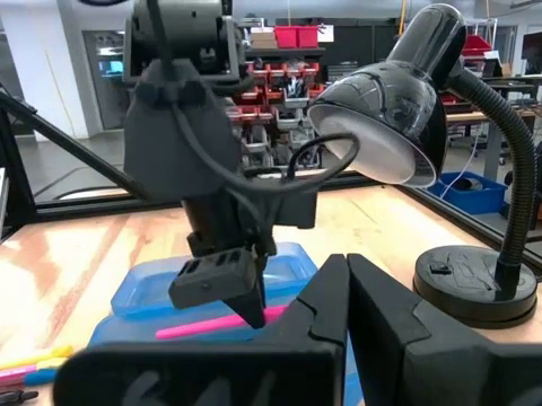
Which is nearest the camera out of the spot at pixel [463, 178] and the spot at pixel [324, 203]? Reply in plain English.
I'd say the spot at pixel [324, 203].
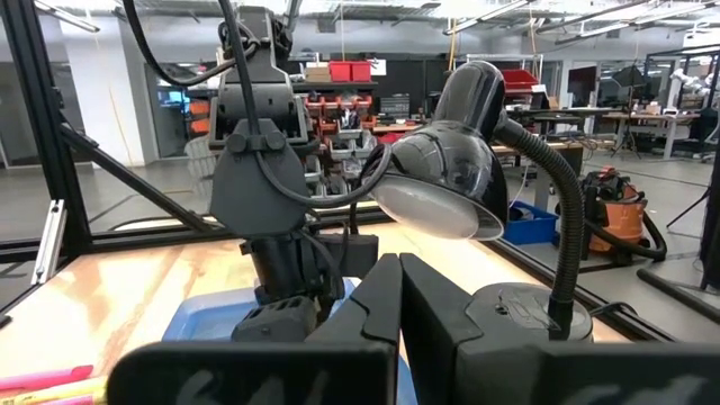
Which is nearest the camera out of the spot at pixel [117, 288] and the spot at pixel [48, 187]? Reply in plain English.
I'd say the spot at pixel [117, 288].
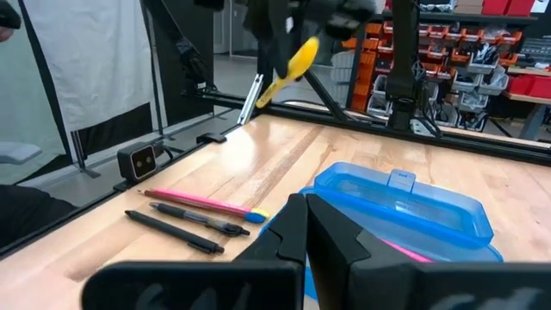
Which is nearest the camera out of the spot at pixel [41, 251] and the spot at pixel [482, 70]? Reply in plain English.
I'd say the spot at pixel [41, 251].
